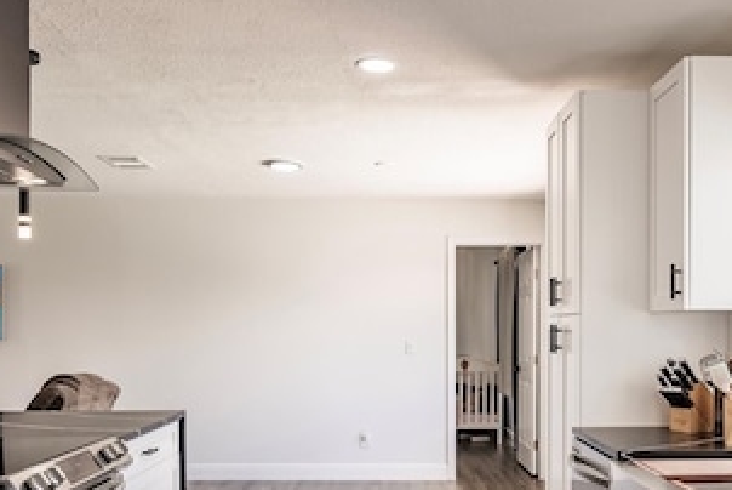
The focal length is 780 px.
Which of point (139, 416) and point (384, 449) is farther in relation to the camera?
point (384, 449)

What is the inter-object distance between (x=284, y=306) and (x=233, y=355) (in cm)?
59

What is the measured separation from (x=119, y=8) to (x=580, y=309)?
6.72ft

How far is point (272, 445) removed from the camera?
6475 mm

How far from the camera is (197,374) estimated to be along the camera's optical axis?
259 inches

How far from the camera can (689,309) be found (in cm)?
271

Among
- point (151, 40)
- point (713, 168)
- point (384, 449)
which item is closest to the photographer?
point (713, 168)

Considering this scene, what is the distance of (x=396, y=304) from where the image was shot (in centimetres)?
655

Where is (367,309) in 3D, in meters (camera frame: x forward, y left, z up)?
(6.56, -0.02, -0.56)

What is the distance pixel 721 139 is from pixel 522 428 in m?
4.78

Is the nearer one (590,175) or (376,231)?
(590,175)

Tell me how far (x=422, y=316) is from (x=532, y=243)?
1.10 m

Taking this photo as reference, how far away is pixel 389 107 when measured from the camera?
406cm

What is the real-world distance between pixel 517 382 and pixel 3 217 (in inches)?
194

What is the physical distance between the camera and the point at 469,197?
6511 millimetres

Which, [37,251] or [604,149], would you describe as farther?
[37,251]

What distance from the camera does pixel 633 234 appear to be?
3088 mm

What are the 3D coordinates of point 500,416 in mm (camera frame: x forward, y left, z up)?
(8153, -1458, -1852)

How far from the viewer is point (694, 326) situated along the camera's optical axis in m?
3.09

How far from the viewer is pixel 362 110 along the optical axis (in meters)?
4.12

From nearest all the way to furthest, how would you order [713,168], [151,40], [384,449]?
[713,168] → [151,40] → [384,449]

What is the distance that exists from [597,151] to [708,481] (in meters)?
1.45

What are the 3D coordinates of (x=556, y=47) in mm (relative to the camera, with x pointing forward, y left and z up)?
(3197, -768, 776)
